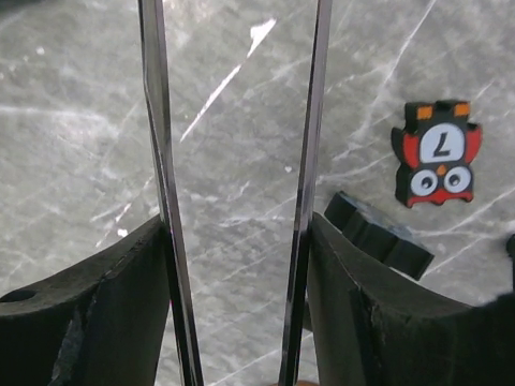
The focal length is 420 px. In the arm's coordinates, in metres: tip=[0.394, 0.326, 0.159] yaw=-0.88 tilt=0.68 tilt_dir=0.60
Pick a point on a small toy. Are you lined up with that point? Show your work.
Small toy: at (436, 148)
Spot straight below the gripper: (235, 154)
Gap right in the image: about 0.130 m
Gap up in the image: about 0.005 m
Image right, in the arm's axes = (cos(yaw), sin(yaw)) = (cos(-0.88), sin(-0.88)) = (0.637, -0.771)
Image up, in the arm's axes = (-sin(yaw), cos(yaw)) = (0.771, 0.637)
Move = gap right * image right + gap up * image up = 0.130 * (0.637, -0.771) + 0.005 * (0.771, 0.637) = (0.087, -0.097) m
Target = tip + move = (0.394, 0.326) + (0.087, -0.097) = (0.481, 0.229) m
Length of the move = sqrt(0.087^2 + (-0.097)^2) = 0.130 m
Lined up (within 0.02 m)? 0.130 >= 0.02, so no
